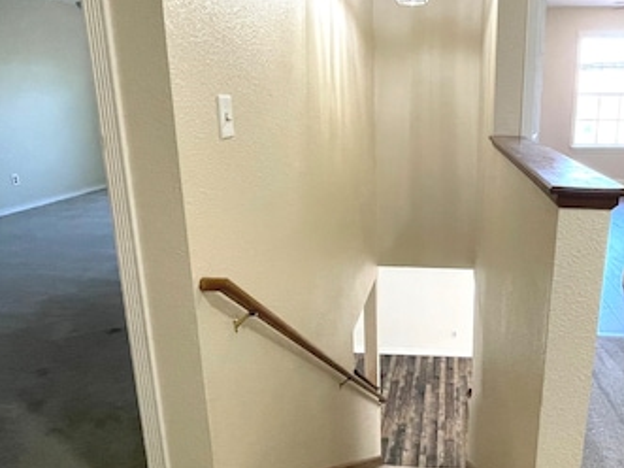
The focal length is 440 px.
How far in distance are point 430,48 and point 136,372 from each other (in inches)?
136

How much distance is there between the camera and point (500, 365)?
178 cm

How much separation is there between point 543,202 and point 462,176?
3.13m

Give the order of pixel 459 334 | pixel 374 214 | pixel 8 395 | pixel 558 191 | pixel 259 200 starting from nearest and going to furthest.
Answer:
pixel 558 191 → pixel 259 200 → pixel 8 395 → pixel 374 214 → pixel 459 334

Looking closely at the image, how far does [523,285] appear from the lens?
133 centimetres

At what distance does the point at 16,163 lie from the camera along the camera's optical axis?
640cm

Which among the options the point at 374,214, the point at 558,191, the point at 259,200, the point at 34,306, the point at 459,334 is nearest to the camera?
the point at 558,191

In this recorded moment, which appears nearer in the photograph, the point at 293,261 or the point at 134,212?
the point at 134,212

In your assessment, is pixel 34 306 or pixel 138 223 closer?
pixel 138 223

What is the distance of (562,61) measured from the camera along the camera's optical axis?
555 cm

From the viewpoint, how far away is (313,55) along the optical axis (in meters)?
2.25

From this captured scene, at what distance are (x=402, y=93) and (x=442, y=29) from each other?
0.66 metres

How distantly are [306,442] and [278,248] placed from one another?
3.41 ft

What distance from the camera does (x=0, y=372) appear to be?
276cm

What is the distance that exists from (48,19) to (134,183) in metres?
6.57

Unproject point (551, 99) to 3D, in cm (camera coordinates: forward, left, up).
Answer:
(571, -350, 198)

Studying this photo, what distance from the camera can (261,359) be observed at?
178 centimetres

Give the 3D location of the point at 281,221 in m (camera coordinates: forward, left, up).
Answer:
(1.96, 0.09, 0.06)

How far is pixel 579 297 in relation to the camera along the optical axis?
36.0 inches

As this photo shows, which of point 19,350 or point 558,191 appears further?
point 19,350

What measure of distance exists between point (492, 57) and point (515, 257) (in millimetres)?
1261

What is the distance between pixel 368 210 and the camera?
3953 millimetres

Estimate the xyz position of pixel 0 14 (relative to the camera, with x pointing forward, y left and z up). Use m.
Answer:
(6.04, 3.41, 2.59)
